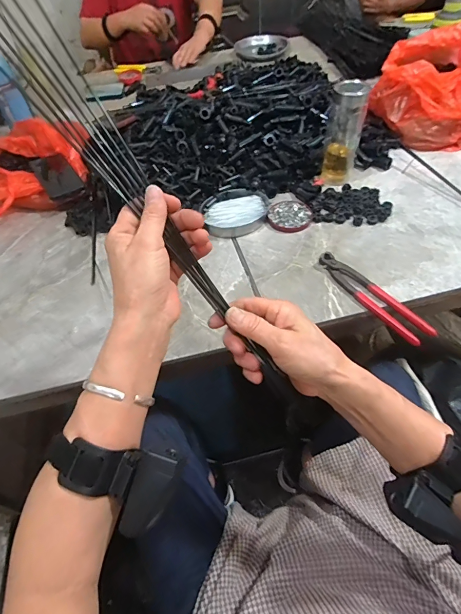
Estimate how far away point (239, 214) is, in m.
0.695
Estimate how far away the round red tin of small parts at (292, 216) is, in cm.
69.6
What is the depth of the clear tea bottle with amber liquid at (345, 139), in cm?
70.7
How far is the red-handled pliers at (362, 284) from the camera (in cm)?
56.1
